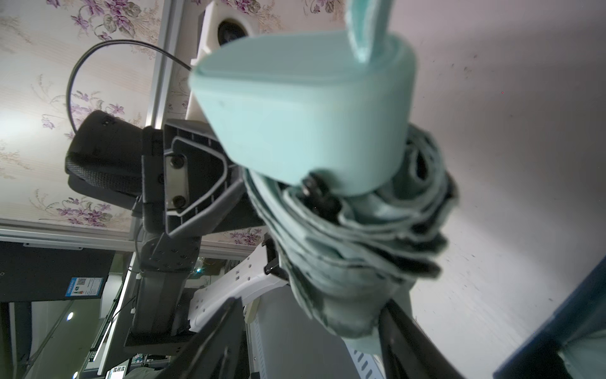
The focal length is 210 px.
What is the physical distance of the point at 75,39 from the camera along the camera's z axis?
0.39m

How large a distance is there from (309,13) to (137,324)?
2.157ft

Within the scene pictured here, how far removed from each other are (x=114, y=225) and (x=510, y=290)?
74.3 cm

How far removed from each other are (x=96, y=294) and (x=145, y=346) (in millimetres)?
433

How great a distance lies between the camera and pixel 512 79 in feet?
0.76

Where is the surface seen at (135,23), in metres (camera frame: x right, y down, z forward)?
(-0.328, -0.297, 0.411)

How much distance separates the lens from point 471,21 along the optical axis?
0.936ft

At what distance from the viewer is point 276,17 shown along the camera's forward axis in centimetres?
48.6

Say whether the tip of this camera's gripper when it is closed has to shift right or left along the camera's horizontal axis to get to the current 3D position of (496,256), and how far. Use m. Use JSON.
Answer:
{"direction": "right", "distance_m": 0.190}

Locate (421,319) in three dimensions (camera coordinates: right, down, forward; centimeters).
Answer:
(14.3, 15.0, 26.1)

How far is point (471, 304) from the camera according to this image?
221 millimetres

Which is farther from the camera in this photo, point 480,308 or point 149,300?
point 149,300

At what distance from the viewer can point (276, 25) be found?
49.2 centimetres

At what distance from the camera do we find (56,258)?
56.0 cm

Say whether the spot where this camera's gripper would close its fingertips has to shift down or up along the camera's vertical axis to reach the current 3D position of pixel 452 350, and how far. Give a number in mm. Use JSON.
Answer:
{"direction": "down", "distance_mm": 110}

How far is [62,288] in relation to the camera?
55.0 centimetres

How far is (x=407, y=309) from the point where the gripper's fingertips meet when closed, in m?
0.05

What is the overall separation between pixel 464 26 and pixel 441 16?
5.4 cm

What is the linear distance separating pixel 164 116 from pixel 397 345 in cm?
55.4

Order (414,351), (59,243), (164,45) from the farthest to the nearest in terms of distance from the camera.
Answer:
(59,243), (164,45), (414,351)

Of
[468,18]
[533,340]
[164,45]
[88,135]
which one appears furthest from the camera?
[164,45]

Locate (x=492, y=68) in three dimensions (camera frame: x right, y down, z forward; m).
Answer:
(0.222, -0.132, 0.250)

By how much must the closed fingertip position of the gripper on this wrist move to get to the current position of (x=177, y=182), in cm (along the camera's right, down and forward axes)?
(-7.6, -5.4, 3.0)

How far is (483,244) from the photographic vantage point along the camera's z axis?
8.73 inches

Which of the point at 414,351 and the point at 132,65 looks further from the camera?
the point at 132,65

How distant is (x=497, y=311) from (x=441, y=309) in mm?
54
